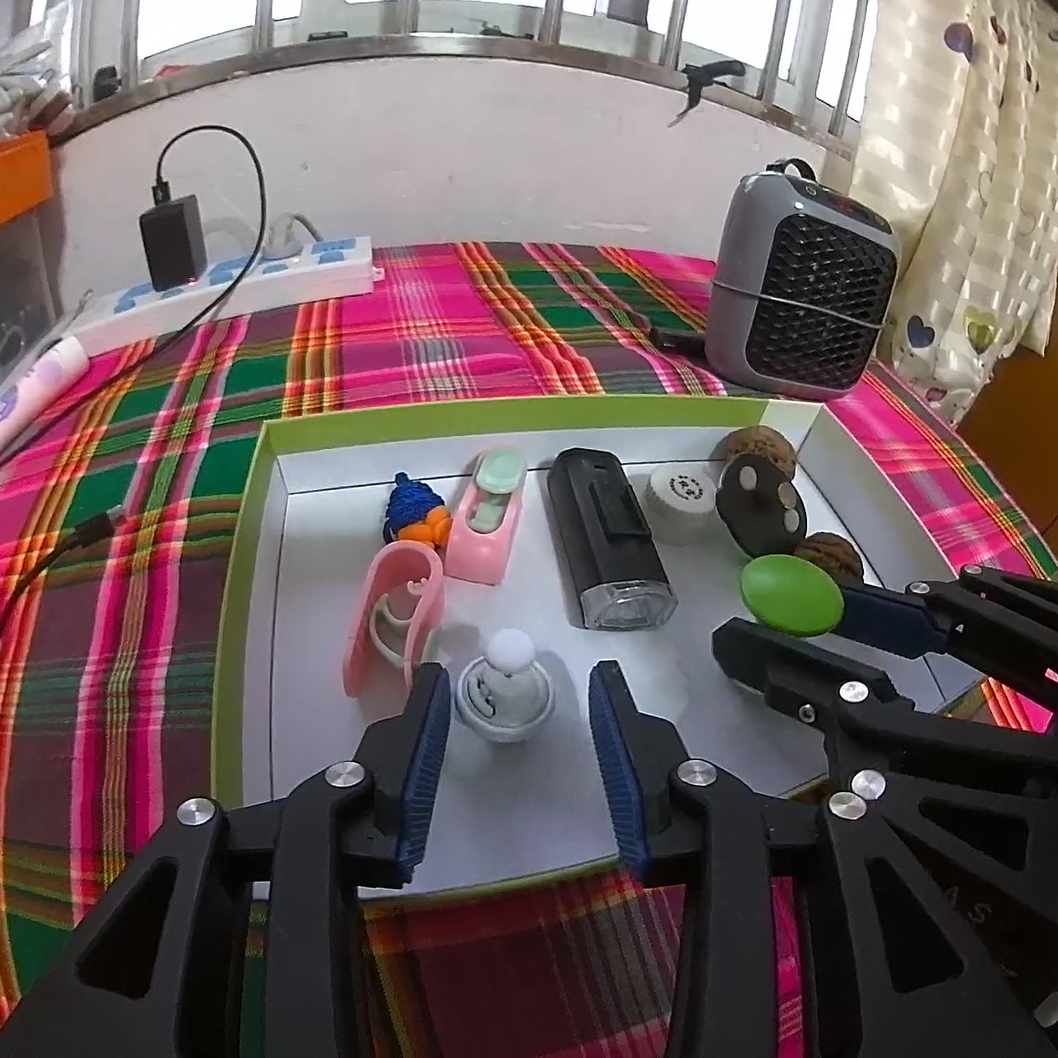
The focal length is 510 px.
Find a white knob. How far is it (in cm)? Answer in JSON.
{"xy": [506, 688], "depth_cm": 12.6}
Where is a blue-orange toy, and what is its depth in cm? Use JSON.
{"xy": [414, 512], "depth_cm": 15.9}
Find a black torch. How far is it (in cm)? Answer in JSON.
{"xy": [610, 535], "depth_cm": 15.3}
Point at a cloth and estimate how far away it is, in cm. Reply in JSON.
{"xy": [106, 648], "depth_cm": 13.0}
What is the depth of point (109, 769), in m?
0.105
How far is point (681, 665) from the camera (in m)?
0.150
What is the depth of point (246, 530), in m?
0.128
